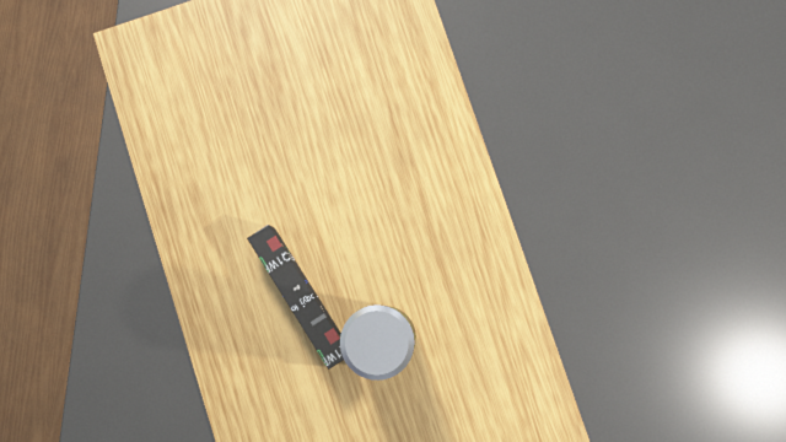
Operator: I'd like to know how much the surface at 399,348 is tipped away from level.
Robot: ~0 deg
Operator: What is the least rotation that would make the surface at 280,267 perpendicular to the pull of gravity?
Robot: ~0 deg
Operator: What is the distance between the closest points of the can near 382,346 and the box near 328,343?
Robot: ~0.4 centimetres
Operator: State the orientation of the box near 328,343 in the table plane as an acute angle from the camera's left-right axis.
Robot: ~57 deg
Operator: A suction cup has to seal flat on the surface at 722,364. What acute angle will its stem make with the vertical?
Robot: ~0 deg
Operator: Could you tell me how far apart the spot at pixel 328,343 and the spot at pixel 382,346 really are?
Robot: ~11.1 centimetres
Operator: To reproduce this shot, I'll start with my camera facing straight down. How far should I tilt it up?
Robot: ~6 deg
